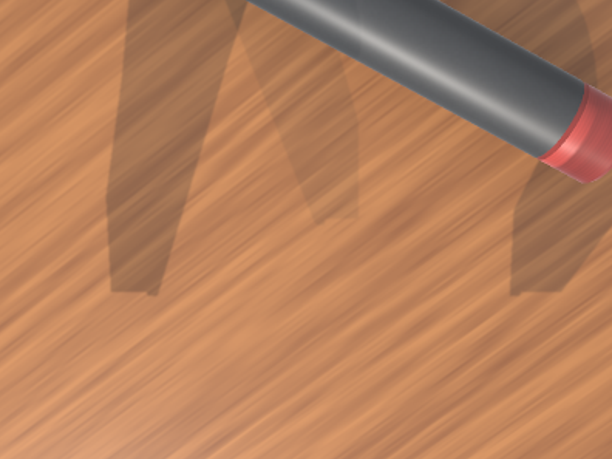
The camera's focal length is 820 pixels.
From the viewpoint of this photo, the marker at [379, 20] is 5.4 in away.
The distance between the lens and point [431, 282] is 6.3 in.
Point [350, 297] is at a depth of 6.3 in.
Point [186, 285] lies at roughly 6.2 in from the camera.
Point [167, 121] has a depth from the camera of 6.0 in.
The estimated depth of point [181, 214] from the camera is 6.1 in.
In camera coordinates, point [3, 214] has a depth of 6.1 in.
